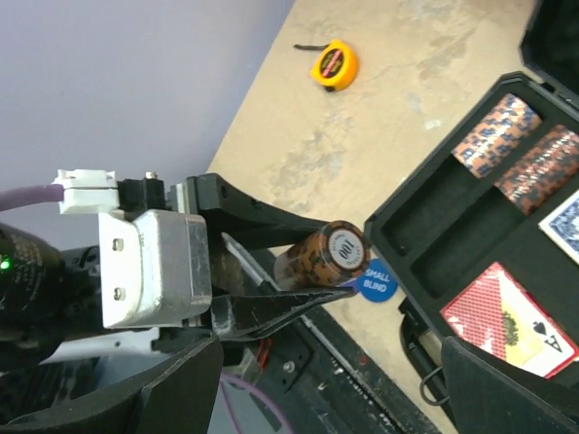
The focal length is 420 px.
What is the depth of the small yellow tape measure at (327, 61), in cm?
56.6
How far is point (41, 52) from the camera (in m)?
0.498
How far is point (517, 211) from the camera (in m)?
0.367
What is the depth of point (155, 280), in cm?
15.9
